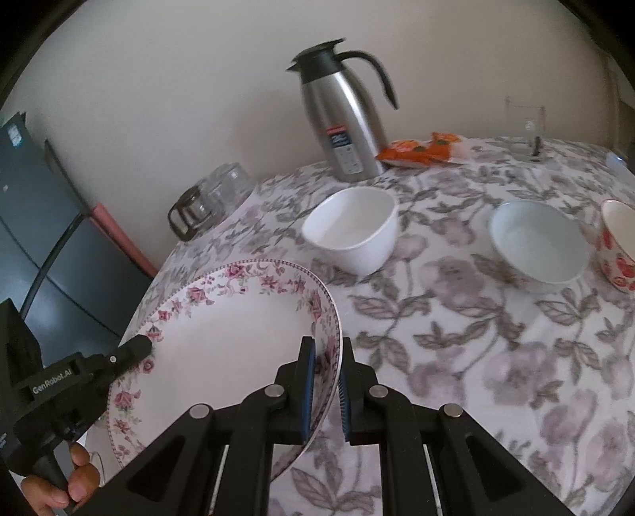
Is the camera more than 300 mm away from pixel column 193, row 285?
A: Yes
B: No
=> B
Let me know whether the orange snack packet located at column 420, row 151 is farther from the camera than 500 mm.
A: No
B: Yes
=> A
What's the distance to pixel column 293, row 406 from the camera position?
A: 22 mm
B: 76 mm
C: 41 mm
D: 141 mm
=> B
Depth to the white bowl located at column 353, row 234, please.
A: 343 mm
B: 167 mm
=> A
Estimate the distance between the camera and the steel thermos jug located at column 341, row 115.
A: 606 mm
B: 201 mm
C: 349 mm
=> C
